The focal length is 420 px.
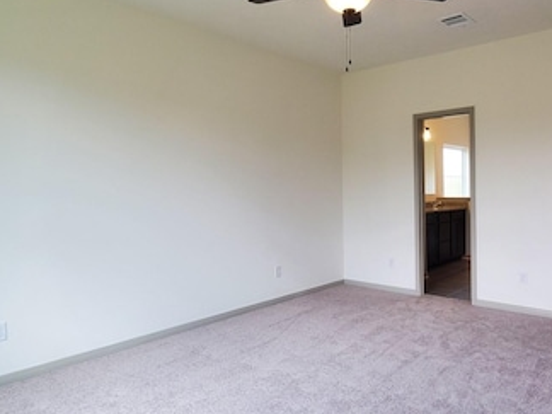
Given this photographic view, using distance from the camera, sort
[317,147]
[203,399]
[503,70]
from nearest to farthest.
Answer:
1. [203,399]
2. [503,70]
3. [317,147]

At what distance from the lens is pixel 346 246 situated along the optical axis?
5570 millimetres

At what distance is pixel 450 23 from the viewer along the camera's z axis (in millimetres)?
3584

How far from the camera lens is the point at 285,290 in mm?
4868

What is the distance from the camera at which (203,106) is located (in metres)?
4.12

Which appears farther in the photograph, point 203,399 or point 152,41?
point 152,41

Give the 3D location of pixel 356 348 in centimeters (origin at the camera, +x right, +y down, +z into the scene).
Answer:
(69, 114, 336)

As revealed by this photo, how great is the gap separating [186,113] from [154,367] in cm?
217

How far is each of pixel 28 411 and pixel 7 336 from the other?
2.03ft

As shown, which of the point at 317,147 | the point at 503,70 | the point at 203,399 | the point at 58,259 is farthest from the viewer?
the point at 317,147

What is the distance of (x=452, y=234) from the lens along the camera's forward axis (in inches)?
260

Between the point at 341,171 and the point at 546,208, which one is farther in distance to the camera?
the point at 341,171

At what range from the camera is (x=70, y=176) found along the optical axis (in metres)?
3.41

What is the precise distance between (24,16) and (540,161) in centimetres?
446

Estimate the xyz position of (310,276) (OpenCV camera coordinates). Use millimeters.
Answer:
(477, 846, 5147)

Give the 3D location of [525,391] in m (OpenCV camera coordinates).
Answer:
(1.59, 1.16, 2.47)

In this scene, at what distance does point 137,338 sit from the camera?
3747 millimetres

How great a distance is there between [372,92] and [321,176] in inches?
49.6

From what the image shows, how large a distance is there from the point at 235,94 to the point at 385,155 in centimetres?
199

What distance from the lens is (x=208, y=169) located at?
417 cm

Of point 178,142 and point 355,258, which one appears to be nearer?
point 178,142

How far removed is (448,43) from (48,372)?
4.57m

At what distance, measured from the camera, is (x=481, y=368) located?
111 inches
